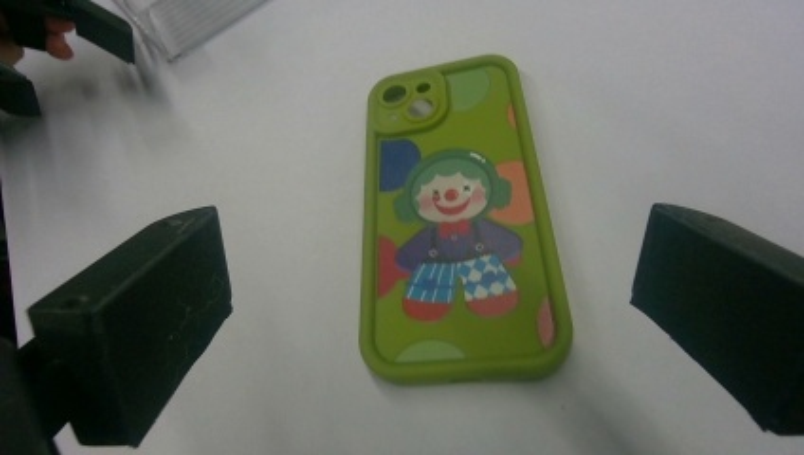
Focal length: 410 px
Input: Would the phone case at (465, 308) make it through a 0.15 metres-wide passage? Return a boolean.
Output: true
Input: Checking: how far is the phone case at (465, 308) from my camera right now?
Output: approximately 14.9 centimetres
